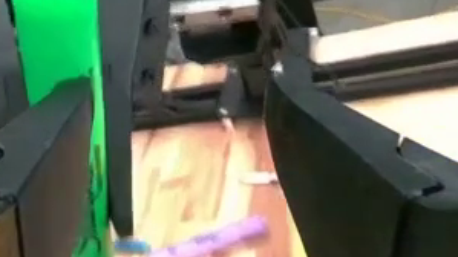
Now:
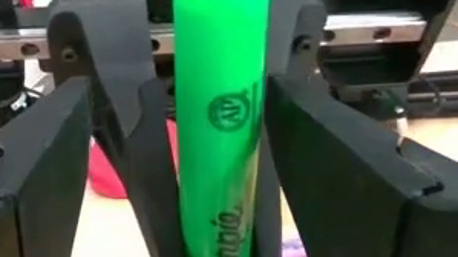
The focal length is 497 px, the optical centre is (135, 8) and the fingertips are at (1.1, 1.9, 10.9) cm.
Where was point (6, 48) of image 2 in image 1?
out of view
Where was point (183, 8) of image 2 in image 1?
[19, 4]
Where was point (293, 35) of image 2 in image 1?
[142, 19]
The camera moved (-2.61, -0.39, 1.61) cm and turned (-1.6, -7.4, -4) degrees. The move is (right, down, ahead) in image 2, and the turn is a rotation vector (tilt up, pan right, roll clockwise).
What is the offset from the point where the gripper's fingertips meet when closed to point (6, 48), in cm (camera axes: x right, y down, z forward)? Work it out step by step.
In image 1: out of view, so can't triangulate
Depth by eye ~ 16.6 cm
Right of the camera = (x - centre x) * depth / focal length = (6 - 135) * 16.6 / 497 = -4.3 cm
Down from the camera = (y - centre y) * depth / focal length = (48 - 8) * 16.6 / 497 = 1.3 cm
From the fingertips = (right, down, depth) - fingertips = (-4.3, 1.3, 16.6) - (1.1, 1.9, 10.9) = (-5.4, -0.6, 5.7) cm
Is that point where the fingertips would close? no
